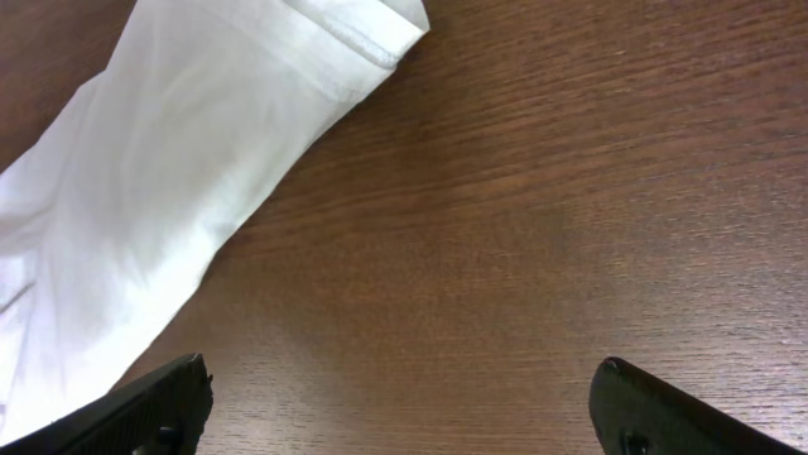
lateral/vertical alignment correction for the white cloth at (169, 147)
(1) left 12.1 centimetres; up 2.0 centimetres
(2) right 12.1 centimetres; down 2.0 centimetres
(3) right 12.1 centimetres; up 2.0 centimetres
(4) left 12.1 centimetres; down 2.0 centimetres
1
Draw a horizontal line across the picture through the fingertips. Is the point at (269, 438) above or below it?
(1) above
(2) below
2
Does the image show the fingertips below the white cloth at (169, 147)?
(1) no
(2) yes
2
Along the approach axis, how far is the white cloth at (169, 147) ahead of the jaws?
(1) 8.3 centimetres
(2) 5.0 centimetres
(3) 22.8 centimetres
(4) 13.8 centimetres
4
